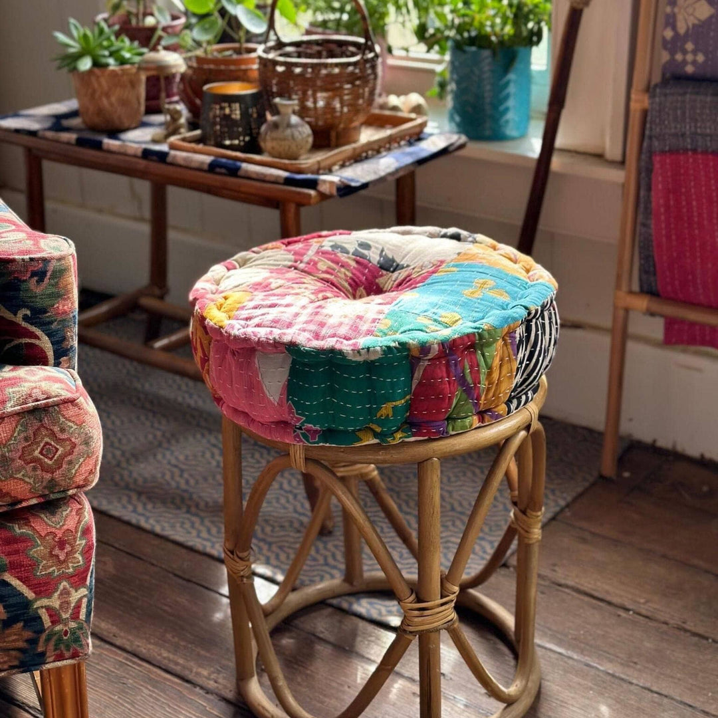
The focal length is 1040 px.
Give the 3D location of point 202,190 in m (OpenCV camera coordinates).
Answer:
(-0.27, -0.29, 1.81)

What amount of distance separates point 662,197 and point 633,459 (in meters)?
0.54

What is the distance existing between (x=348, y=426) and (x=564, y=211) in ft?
3.60

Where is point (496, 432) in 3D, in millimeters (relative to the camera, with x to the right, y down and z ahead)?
(149, 80, 1132)

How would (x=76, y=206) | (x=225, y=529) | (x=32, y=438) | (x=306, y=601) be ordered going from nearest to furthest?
1. (x=32, y=438)
2. (x=225, y=529)
3. (x=306, y=601)
4. (x=76, y=206)

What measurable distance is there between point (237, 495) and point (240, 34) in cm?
108

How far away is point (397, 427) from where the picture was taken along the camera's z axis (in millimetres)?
1079

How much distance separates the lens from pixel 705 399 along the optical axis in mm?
1978

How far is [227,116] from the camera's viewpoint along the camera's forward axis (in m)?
1.79

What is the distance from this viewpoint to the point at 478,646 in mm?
1501

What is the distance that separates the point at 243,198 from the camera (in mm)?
1739

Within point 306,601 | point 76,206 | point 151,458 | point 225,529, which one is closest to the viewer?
point 225,529

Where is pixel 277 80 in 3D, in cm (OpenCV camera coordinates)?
(-14, -47, 176)

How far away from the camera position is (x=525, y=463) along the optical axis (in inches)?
52.1

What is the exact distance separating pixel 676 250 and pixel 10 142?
1268 mm

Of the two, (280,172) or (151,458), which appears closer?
(280,172)

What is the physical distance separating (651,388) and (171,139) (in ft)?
3.38

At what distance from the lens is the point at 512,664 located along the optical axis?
1467mm

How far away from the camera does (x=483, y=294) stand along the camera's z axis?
116cm

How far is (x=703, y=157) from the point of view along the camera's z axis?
1.68m

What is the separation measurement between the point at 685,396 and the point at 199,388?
3.42 ft

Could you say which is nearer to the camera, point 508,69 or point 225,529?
point 225,529

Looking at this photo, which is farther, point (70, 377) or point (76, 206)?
point (76, 206)
